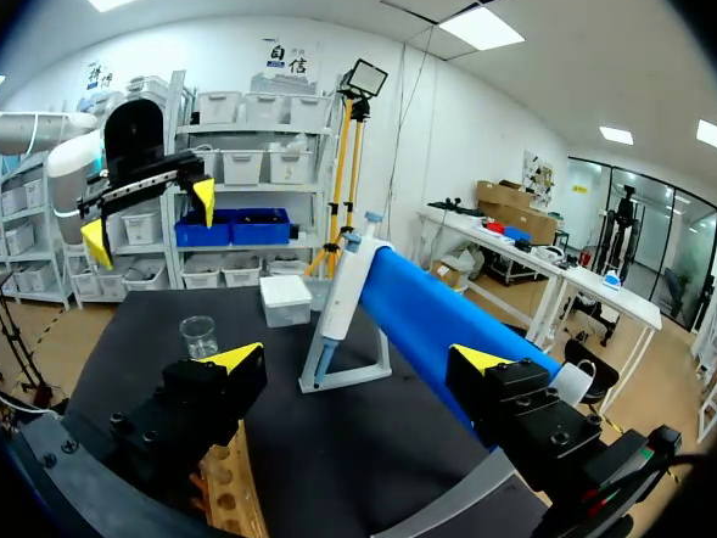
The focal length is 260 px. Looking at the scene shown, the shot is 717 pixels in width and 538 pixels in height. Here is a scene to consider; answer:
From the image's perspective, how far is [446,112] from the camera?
2440 millimetres

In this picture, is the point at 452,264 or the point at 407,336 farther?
the point at 452,264

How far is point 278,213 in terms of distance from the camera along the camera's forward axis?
2108 millimetres

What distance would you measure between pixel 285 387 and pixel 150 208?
6.907ft

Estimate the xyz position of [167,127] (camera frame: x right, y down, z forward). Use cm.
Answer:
(-128.3, -92.8, 115.9)

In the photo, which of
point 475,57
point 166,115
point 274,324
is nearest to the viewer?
point 274,324

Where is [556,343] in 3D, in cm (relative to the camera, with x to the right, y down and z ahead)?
(179.3, 70.3, 174.3)

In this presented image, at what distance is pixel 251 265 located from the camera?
6.627ft

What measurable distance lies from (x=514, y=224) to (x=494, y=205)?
38.8 cm

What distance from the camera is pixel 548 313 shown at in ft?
4.325

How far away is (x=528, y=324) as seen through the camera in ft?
5.817

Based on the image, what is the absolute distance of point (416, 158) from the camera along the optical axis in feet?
8.293

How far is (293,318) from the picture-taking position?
55.6 cm

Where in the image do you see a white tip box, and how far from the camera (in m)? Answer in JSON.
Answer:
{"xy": [286, 300], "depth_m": 0.537}

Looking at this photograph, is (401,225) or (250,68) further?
(401,225)

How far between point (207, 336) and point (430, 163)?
2792 millimetres

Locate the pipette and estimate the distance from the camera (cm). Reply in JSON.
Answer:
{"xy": [346, 285], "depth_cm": 26.6}

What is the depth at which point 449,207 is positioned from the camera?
215.6 centimetres

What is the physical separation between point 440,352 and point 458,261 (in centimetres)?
276.0
